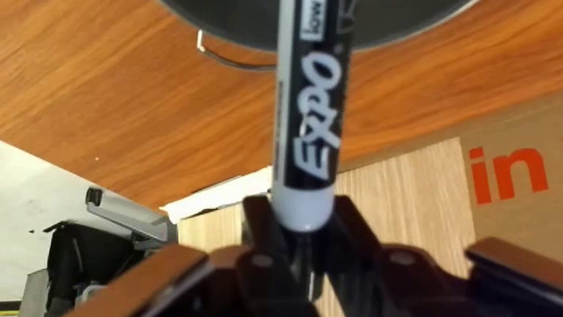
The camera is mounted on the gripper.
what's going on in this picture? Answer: a gripper is holding an expo marker over a wood-grain surface, with a dark object at the top edge and some cardboard with red letters on the right.
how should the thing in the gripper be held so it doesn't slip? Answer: firmly but gently, around its barrel
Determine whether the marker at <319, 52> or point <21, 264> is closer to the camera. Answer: marker at <319, 52>
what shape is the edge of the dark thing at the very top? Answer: curved, like part of a circle
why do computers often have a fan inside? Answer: the fan moves air through to keep the parts from overheating.
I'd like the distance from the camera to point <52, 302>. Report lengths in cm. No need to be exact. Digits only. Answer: 197
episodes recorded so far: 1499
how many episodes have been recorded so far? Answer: 1499 episodes have been recorded so far.
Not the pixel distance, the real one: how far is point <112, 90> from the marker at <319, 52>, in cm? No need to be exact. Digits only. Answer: 20
